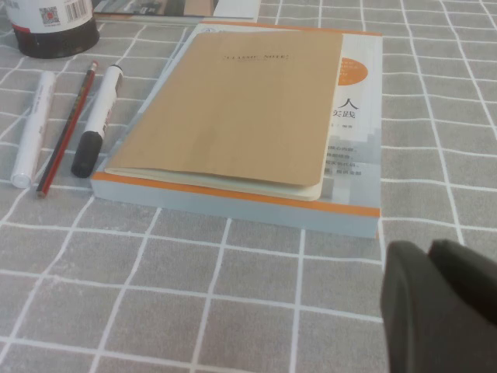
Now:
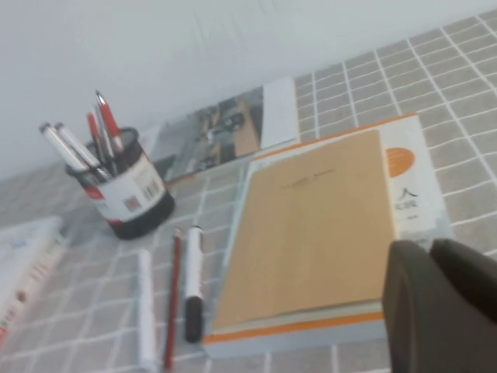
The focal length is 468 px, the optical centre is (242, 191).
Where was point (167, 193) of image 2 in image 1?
[93, 22]
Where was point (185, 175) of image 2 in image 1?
[120, 13]
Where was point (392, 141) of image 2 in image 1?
[351, 52]
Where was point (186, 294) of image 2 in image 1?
[86, 129]
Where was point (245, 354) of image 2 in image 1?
[134, 203]
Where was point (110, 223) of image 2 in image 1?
[16, 30]
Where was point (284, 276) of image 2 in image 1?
[202, 139]
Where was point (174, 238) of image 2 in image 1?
[88, 71]
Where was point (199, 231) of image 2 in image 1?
[120, 73]
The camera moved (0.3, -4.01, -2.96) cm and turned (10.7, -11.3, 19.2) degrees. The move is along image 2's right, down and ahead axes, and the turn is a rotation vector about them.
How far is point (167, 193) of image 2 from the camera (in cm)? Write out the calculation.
In image 1: (93, 22)
Lens distortion: small
Without the rotation = (93, 22) rotated by (-10.7, 11.3, -19.2) degrees = (163, 158)
Disparity in y = 158 - 193 = -35 px
Pixels from centre = 158 - 191 = -33 px
Depth = (focal length × move down - pixels from centre × move ahead) / disparity = (468 × (-4.01) - (-33) × (-2.96)) / (-35) = (-1876.68 - 97.68) / (-35) = -1974.36 / (-35) = 56.4 cm
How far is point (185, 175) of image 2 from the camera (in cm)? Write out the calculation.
In image 1: (120, 13)
Lens distortion: small
Without the rotation = (120, 13) rotated by (-10.7, 11.3, -19.2) degrees = (183, 142)
Disparity in y = 142 - 175 = -33 px
Pixels from centre = 142 - 191 = -49 px
Depth = (focal length × move down - pixels from centre × move ahead) / disparity = (468 × (-4.01) - (-49) × (-2.96)) / (-33) = (-1876.68 - 145.04) / (-33) = -2021.72 / (-33) = 61.3 cm
